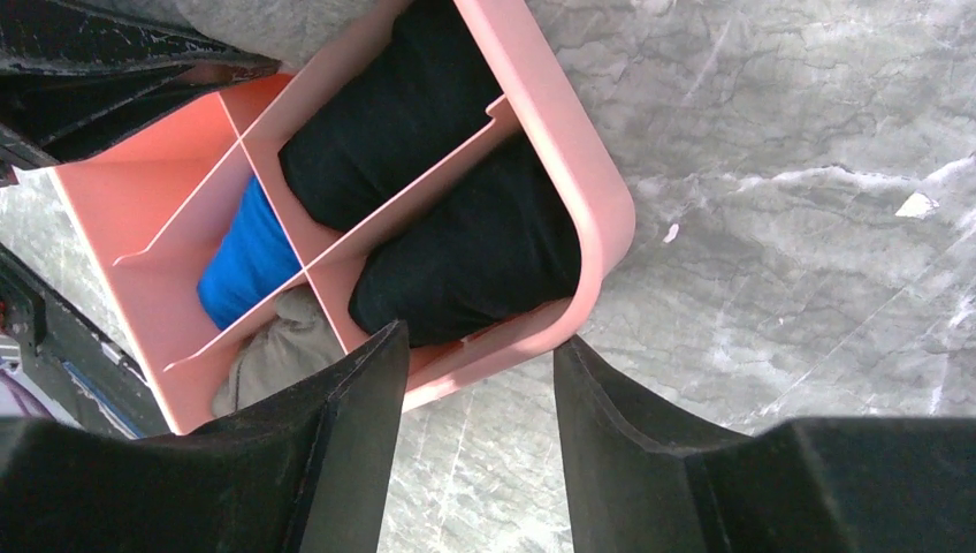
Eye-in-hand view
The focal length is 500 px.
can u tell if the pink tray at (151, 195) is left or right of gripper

Left

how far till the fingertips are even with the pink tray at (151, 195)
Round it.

5 inches

